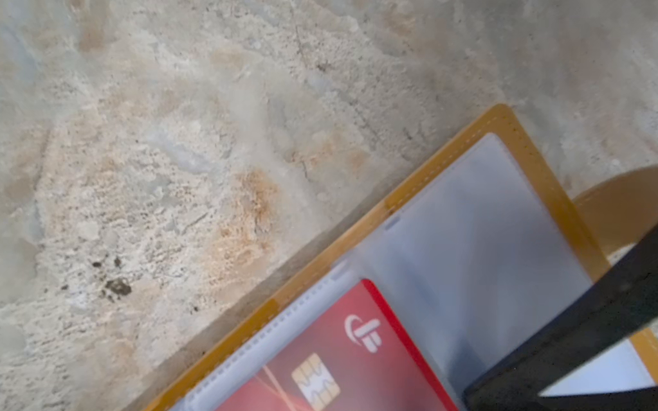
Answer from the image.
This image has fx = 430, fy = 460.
> what depth is the point at 83,388 at
Round it. Say it as you would aloud.
eight centimetres
> What's the camera's distance to the chip at 316,383? Round it. Say it as you would aloud.
ten centimetres
> From the point at 323,217, how far is the chip at 316,383? Round it. Say it as you would aloud.
five centimetres
> How much distance separates the camera from the point at 85,176? Round it. Say it as you would aloud.
ten centimetres
> How far does the camera sit from the point at 234,269? Round it. Say it as you would aloud.
eleven centimetres
